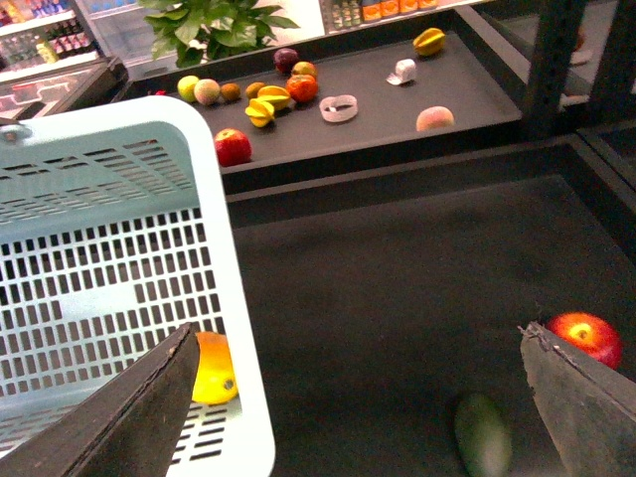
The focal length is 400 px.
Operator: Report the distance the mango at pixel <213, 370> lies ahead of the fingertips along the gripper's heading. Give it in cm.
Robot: Roughly 18.3 cm.
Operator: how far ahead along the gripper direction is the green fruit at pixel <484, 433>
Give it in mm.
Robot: About 191 mm, forward only.
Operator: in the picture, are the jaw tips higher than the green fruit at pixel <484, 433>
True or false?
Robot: True.
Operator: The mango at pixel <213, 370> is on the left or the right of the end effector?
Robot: Should be left.
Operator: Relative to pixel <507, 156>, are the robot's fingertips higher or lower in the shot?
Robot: In the shot, the robot's fingertips appear lower than pixel <507, 156>.
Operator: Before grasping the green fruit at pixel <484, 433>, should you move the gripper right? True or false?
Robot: true
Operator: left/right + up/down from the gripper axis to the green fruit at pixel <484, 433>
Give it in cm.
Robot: Move the gripper 17.2 cm right and 32.4 cm down.
